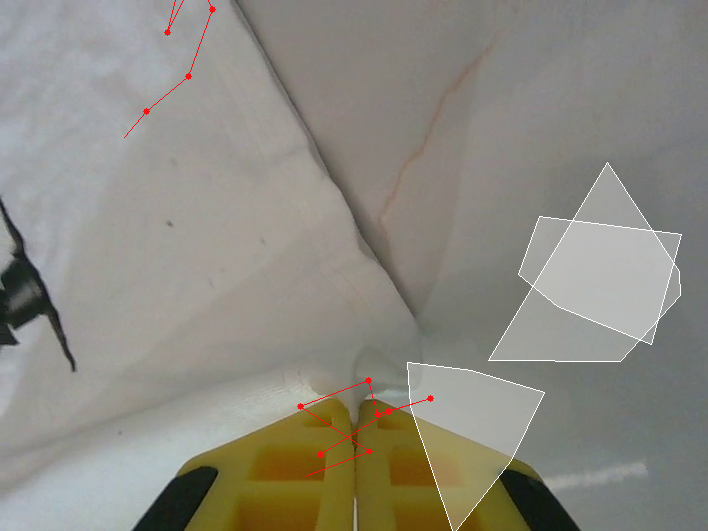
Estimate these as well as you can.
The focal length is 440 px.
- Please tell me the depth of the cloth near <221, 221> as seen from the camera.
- Approximately 7.1 inches.
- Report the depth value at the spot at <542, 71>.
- Approximately 4.7 inches.
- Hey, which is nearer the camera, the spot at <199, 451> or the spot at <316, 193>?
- The spot at <316, 193>.
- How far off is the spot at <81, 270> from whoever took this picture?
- Approximately 9.1 inches.
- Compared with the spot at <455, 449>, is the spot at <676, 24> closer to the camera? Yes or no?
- No.
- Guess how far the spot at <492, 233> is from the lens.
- Approximately 5.1 inches.
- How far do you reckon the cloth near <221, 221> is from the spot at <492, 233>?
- Approximately 4.3 inches.
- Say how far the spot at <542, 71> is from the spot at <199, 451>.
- Approximately 8.2 inches.
